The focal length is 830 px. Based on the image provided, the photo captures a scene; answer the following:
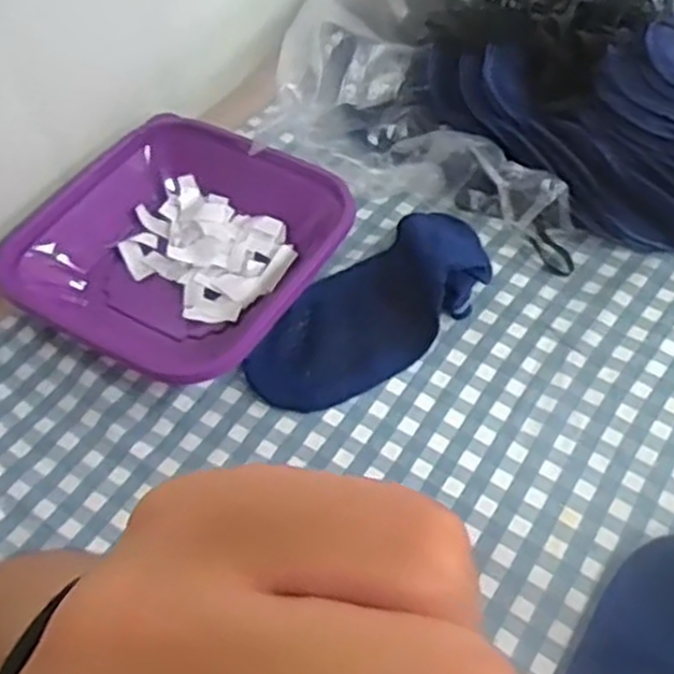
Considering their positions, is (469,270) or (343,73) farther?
(343,73)

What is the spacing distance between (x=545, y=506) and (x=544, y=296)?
5.73 inches

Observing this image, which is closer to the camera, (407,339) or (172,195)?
(407,339)

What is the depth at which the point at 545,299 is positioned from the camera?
1.722ft

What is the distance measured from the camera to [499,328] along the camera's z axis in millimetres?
516

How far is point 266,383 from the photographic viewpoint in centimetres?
50.6

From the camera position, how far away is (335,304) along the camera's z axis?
53.6 cm

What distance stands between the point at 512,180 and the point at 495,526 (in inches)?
8.67

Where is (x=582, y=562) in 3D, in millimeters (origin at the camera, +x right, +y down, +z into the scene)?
(124, 115, 420)

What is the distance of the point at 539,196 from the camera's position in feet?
1.677

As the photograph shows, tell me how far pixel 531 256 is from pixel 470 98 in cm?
11.6

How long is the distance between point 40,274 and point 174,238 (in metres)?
0.090

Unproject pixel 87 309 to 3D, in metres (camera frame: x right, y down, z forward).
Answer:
(-0.163, -0.018, 0.549)

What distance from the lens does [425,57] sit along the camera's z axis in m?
0.583

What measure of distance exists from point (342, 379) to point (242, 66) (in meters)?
0.325

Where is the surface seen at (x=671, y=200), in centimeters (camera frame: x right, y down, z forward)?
(20.8, -8.5, 50.8)

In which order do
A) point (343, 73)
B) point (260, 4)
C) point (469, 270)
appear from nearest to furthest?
1. point (469, 270)
2. point (343, 73)
3. point (260, 4)

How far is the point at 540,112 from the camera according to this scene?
545 millimetres

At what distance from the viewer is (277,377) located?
1.668 ft

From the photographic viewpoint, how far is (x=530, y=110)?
1.794 feet

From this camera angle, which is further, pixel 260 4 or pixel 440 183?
pixel 260 4

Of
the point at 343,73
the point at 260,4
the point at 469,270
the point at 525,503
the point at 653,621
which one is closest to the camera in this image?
the point at 653,621

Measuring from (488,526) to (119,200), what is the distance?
33.6 centimetres
